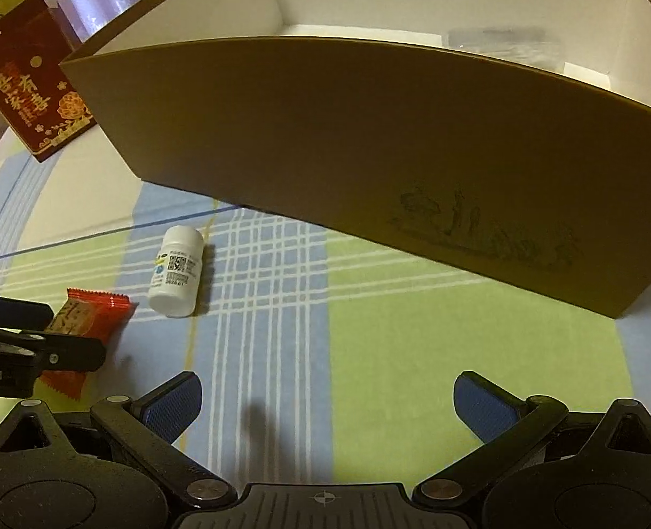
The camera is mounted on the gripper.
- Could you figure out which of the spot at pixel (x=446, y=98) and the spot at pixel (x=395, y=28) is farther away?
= spot at pixel (x=395, y=28)
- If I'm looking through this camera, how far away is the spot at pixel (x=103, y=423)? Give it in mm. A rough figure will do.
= 73
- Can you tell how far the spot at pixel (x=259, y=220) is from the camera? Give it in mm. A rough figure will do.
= 241
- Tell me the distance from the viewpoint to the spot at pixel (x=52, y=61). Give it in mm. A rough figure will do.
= 281
